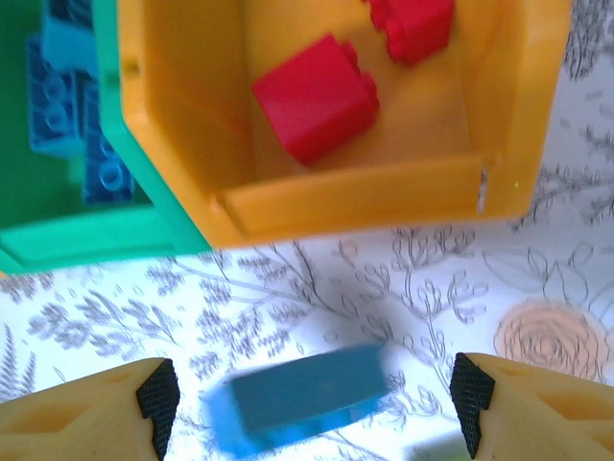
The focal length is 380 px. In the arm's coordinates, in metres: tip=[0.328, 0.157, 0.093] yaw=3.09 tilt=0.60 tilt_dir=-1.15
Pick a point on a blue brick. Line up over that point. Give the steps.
Blue brick: at (107, 181)
Going straight down, the gripper lands at: (366, 323)
Error right in the picture ≈ -0.122 m
Error up in the picture ≈ 0.070 m
Picture right, in the arm's axes = (cos(yaw), sin(yaw)) = (cos(3.09), sin(3.09)) = (-0.999, 0.052)
Picture up, in the arm's axes = (-sin(yaw), cos(yaw)) = (-0.052, -0.999)
Move = error right * picture right + error up * picture up = -0.122 * (-0.999, 0.052) + 0.070 * (-0.052, -0.999) = (0.118, -0.076) m
Target = tip + move = (0.328, 0.157) + (0.118, -0.076) = (0.446, 0.081) m
Distance to move = sqrt(0.118^2 + (-0.076)^2) = 0.140 m
Lined up already (within 0.02 m)? 0.140 >= 0.02, so no
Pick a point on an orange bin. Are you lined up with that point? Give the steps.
Orange bin: at (461, 124)
Going straight down, the gripper lands at: (366, 323)
Error right in the picture ≈ 0.045 m
Error up in the picture ≈ 0.085 m
Picture right, in the arm's axes = (cos(yaw), sin(yaw)) = (cos(3.09), sin(3.09)) = (-0.999, 0.052)
Picture up, in the arm's axes = (-sin(yaw), cos(yaw)) = (-0.052, -0.999)
Move = error right * picture right + error up * picture up = 0.045 * (-0.999, 0.052) + 0.085 * (-0.052, -0.999) = (-0.049, -0.083) m
Target = tip + move = (0.328, 0.157) + (-0.049, -0.083) = (0.279, 0.074) m
Distance to move = sqrt((-0.049)^2 + (-0.083)^2) = 0.096 m
Lined up (within 0.02 m)? 0.096 >= 0.02, so no
